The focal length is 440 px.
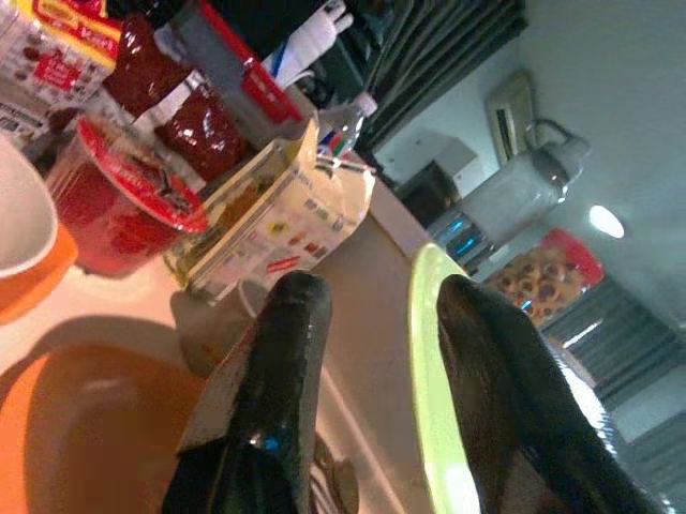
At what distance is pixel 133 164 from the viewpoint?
1.214 ft

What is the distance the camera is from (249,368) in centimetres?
6.5

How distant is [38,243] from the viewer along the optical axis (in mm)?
233

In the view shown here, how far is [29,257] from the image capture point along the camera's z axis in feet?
0.714

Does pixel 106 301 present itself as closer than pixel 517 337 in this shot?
No

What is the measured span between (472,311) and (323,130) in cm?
49.4

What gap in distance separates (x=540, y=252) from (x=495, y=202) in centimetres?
9.4

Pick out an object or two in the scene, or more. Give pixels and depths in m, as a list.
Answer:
- red cup (129, 198): 0.333 m

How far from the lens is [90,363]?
27.4cm

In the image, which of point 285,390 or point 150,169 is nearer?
point 285,390

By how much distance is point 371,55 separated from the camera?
3.190 feet

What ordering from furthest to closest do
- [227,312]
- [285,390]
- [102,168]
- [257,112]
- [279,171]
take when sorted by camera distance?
[257,112]
[279,171]
[227,312]
[102,168]
[285,390]

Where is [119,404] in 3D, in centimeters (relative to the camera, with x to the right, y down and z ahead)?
(-14.9, 9.7, 28.1)

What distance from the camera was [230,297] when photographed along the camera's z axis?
0.393 m

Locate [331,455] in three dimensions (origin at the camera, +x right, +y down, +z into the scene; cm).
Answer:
(-1.6, 21.3, 46.0)

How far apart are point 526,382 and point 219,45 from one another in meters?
0.514

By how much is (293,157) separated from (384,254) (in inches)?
7.14

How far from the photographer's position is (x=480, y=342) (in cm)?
7.4
